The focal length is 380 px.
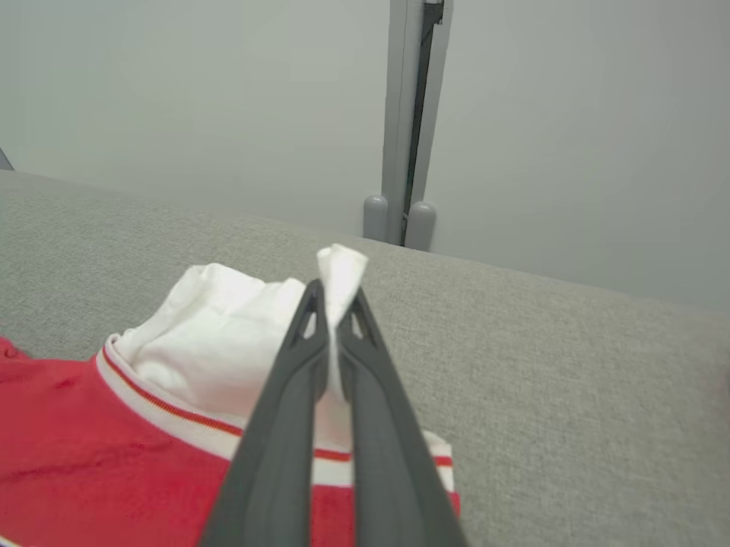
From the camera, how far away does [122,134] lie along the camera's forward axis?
2.167 ft

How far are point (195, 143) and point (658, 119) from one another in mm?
640

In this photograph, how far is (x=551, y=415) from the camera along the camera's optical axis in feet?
0.61

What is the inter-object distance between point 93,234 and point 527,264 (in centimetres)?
54.0

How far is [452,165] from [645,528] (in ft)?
1.43

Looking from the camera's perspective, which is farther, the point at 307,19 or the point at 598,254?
the point at 598,254

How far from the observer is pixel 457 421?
0.590ft

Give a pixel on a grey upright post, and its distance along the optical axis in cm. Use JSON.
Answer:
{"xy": [407, 115], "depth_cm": 48.9}

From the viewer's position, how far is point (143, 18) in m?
0.50

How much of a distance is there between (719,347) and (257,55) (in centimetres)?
55.7

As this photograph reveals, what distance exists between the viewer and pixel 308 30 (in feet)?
1.47

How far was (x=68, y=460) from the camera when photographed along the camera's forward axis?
14.3cm

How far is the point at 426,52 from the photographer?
440mm

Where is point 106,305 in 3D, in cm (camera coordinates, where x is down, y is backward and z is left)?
(2.0, -22.5, 16.5)

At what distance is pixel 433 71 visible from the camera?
1.449 feet

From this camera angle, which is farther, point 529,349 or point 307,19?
point 307,19

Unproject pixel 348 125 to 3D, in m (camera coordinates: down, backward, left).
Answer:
(-0.206, -0.513, 0.023)

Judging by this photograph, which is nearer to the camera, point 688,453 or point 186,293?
point 186,293
